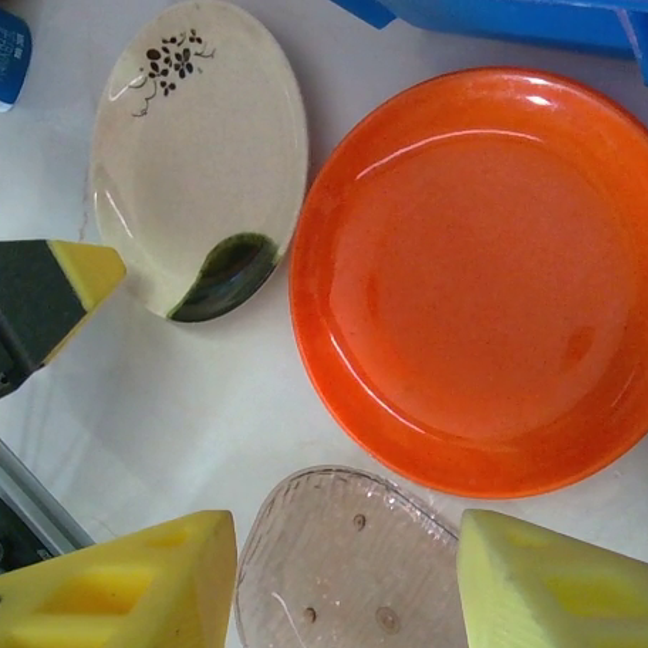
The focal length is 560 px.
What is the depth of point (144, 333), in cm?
32.6
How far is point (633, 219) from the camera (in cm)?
17.0
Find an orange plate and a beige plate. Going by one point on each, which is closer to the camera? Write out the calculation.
Orange plate: at (499, 256), depth ≈ 19.9 cm
Beige plate: at (198, 166), depth ≈ 28.4 cm
Compare the depths: 19.9 < 28.4
Answer: orange plate
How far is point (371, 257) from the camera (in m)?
0.23
